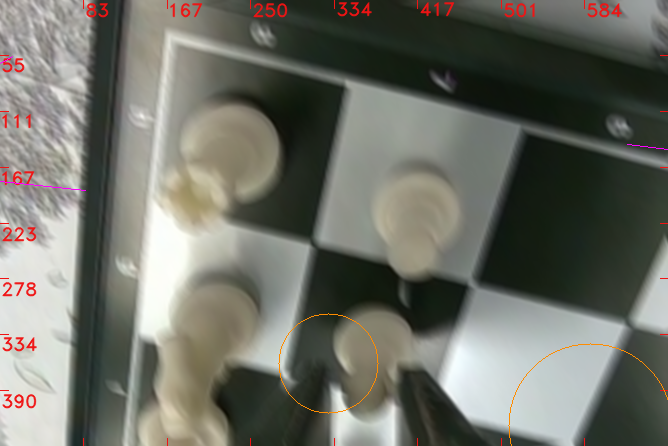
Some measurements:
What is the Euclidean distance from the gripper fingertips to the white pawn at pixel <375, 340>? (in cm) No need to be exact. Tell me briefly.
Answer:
Distance is 1 cm.
